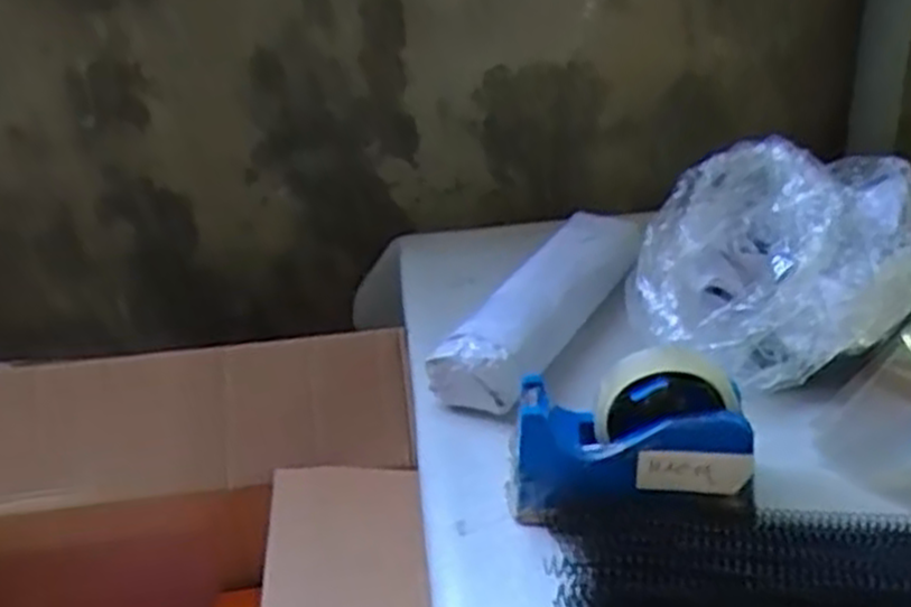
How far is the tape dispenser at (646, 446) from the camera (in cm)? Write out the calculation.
Opposite edges: (510, 438), (753, 438)
Real span ≈ 15.8 cm
Span in the image = 753 - 510 = 243 px
Focal length ≈ 900 px
Depth = focal length · real span / span in the image = 900 · 15.8 / 243 = 58.5 cm
